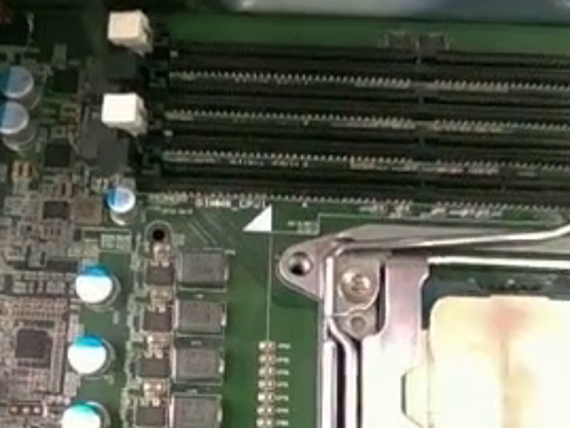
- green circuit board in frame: yes
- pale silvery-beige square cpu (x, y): (524, 395)
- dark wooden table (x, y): not in frame
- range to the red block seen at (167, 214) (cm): red block not found
